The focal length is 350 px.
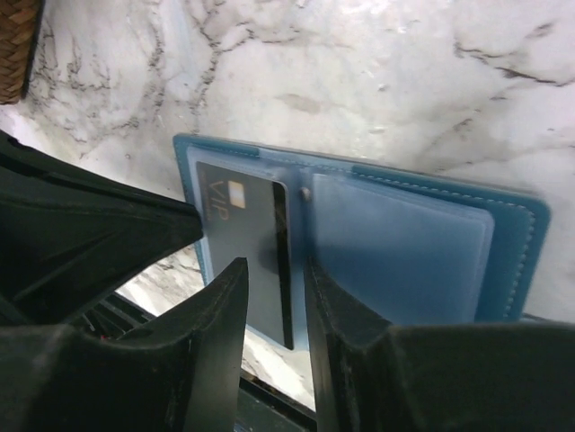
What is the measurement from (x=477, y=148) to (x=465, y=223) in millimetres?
21

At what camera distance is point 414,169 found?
4.38 inches

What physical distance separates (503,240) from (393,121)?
0.047 m

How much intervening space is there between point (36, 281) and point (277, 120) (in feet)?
0.371

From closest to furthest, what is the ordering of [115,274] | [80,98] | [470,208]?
[470,208], [115,274], [80,98]

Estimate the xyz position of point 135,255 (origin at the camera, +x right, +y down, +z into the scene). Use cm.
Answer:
(-7.1, 1.7, 16.2)

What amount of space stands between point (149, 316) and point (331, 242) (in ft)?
0.813

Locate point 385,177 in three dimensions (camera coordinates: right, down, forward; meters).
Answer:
(0.032, -0.013, 0.116)

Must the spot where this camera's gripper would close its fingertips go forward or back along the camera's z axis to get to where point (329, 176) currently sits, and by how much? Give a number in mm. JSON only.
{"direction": "back", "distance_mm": 23}

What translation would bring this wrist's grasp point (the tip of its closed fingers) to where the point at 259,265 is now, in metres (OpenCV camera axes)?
(-0.008, 0.002, 0.012)

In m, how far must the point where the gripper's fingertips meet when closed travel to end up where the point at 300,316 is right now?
0.034

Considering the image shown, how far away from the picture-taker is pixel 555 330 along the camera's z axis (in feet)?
0.111

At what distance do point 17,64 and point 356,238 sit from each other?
25.3 cm

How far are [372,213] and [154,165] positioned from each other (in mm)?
139

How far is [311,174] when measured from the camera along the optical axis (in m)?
0.131

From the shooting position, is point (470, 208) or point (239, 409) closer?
point (470, 208)

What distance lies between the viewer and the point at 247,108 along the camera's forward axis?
14.2 centimetres

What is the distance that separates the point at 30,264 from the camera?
0.452 ft

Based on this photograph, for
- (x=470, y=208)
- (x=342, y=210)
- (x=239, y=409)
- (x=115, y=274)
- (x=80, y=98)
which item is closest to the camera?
(x=470, y=208)

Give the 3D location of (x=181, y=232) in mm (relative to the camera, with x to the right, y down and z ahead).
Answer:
(-52, 7, 169)

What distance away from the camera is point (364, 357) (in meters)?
0.042

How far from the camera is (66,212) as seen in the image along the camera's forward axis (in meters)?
0.135

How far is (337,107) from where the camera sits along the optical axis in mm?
118

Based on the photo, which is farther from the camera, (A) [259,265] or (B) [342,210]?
(A) [259,265]

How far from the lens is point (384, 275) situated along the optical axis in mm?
126

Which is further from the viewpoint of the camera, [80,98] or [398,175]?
[80,98]

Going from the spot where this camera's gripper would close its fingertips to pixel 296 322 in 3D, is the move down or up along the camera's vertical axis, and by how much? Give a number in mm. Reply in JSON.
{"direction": "down", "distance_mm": 30}
